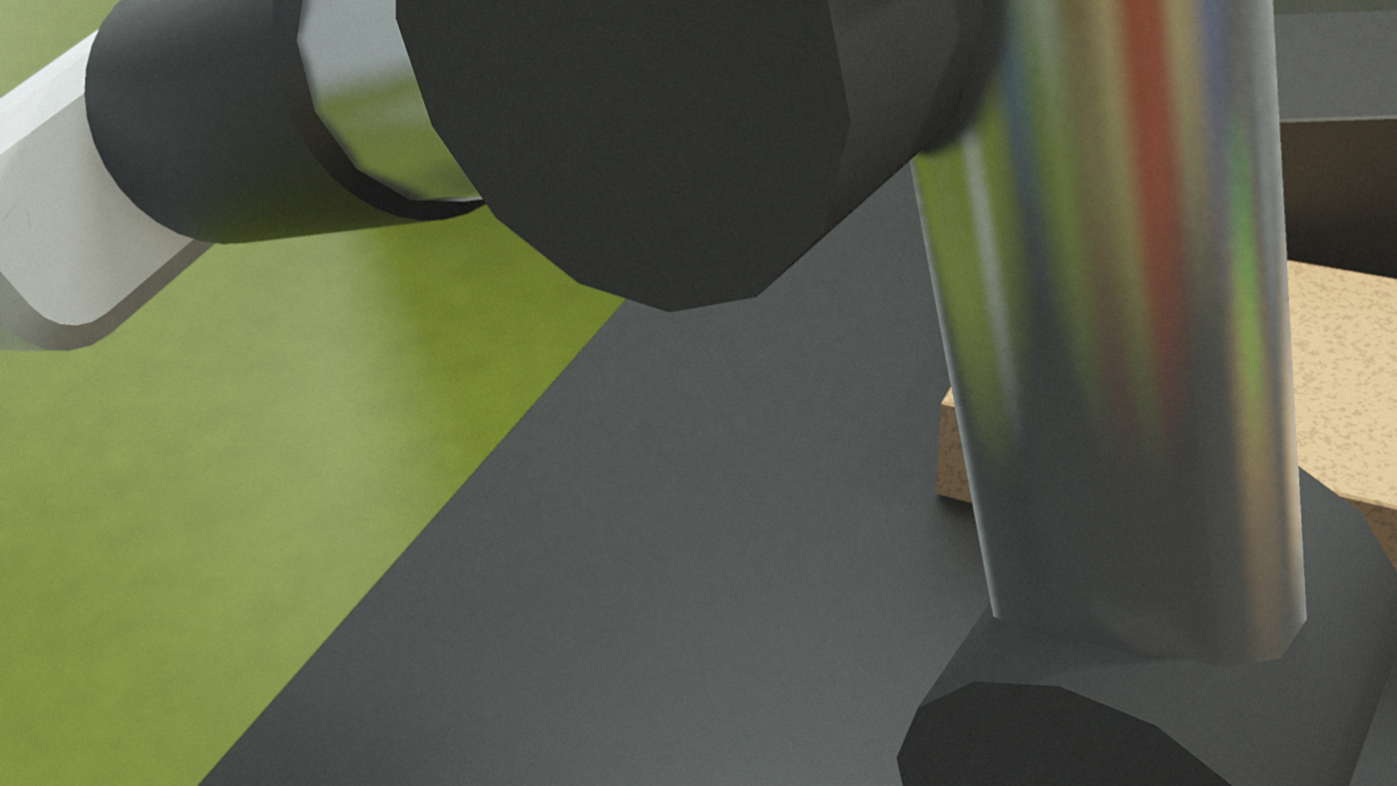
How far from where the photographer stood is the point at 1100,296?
0.17 meters

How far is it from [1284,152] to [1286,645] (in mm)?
319

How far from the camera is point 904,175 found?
2.073 ft

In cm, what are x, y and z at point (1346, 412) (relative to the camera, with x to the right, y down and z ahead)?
(18.9, 0.6, 41.6)

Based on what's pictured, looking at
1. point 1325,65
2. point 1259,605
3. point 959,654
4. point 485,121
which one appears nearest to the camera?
point 485,121

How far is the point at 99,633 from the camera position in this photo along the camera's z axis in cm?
140.1

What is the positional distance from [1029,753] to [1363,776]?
0.636 feet

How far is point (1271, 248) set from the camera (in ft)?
0.59

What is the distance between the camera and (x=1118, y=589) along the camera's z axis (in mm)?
196

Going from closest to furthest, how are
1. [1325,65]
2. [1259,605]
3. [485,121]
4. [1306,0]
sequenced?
[485,121] → [1259,605] → [1325,65] → [1306,0]

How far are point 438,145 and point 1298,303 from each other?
1.154 ft

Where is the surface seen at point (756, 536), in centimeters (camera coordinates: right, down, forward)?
(1.8, 4.4, 44.1)

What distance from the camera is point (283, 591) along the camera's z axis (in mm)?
1436

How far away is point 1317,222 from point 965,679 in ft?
1.15

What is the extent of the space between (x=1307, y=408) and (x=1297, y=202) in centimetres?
10.6

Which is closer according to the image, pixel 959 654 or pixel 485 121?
pixel 485 121

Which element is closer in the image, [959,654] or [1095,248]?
[1095,248]

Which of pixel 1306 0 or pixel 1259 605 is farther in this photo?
pixel 1306 0

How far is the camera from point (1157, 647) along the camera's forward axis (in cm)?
19.9

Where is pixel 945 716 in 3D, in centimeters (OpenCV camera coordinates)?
(3.7, 4.9, 21.4)

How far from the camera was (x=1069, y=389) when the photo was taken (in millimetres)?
183

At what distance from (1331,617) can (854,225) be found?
1.299 ft

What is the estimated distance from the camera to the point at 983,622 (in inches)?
8.93
